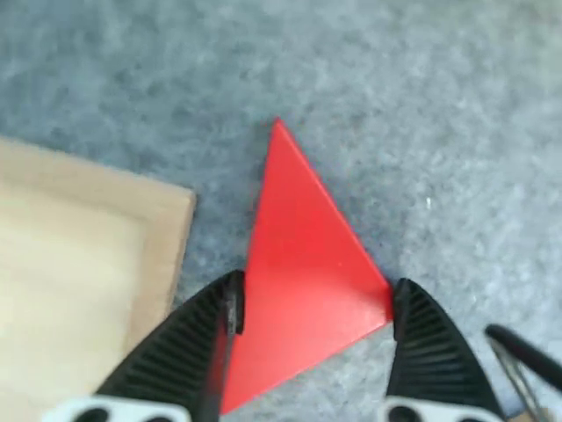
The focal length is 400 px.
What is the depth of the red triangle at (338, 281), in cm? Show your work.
Physical size ≈ 4.2 cm
Opposite edges: (247, 265), (390, 290)
Apparent size = sqrt((390 - 247)^2 + (290 - 265)^2) = 145 px
Depth = focal length * physical size / apparent size = 400 * 4.2 / 145 = 11.6 cm
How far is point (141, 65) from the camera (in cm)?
10.9
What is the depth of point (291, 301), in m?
0.117
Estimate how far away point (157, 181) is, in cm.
11.5
